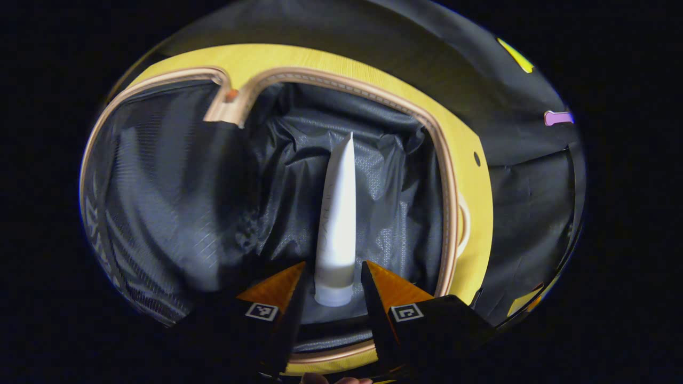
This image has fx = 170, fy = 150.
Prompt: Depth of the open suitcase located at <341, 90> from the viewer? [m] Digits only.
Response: 0.140

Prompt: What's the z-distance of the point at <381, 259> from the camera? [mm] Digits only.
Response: 191

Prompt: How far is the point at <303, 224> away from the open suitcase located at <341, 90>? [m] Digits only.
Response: 0.156

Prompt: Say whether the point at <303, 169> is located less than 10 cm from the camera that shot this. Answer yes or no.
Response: no

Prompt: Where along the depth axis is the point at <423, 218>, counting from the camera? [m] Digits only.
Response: 0.187

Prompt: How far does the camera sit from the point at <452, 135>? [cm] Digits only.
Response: 35.5

